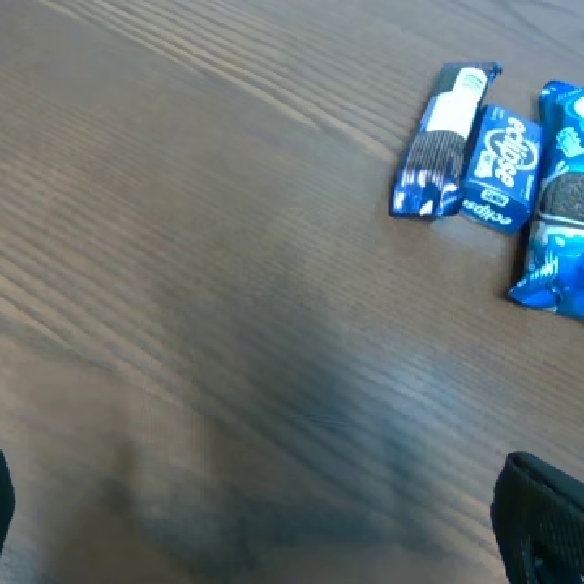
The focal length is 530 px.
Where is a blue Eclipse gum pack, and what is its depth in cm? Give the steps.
Pixel: (498, 185)
Edges: (471, 159), (536, 179)
Span in pixels = √((536 − 471)² + (179 − 159)²) = 68 px
Real span ≈ 3.6 cm
Depth = focal length × real span ÷ span in pixels = 530 × 3.6 ÷ 68 = 28.1 cm
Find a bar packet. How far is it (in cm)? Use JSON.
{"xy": [427, 192], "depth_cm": 25.8}
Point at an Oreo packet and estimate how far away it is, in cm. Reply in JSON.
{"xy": [575, 284], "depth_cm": 23.0}
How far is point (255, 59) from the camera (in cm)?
32.4
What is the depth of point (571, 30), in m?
0.425
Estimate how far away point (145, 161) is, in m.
0.262
